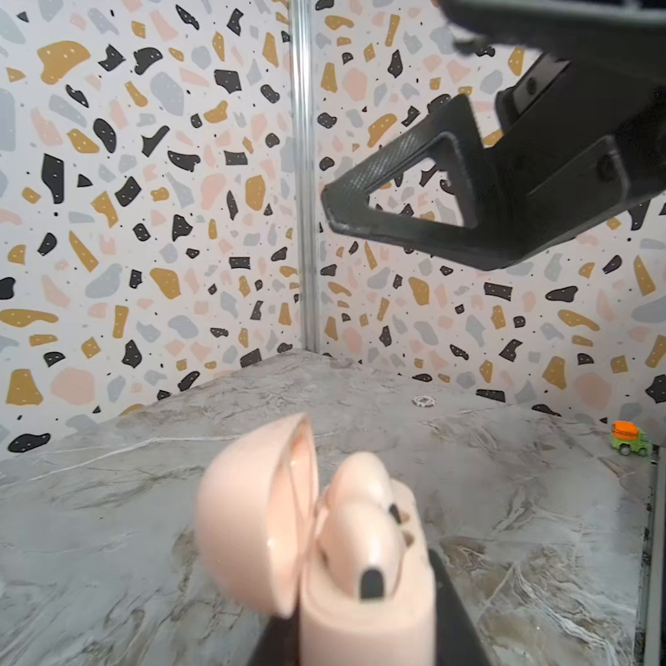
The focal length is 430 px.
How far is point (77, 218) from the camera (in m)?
0.62
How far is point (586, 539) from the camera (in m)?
0.44
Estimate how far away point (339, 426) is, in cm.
65.4
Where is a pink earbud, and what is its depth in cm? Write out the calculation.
Position in the image: (362, 545)
Edge pixels: (318, 539), (401, 558)
Span in pixels = √((401 - 318)² + (558 - 539)²) = 85 px
True span ≈ 1.4 cm
Depth = focal length · true span / span in pixels = 430 · 1.4 / 85 = 7.1 cm
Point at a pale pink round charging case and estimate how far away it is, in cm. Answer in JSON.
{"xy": [260, 511], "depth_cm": 6.7}
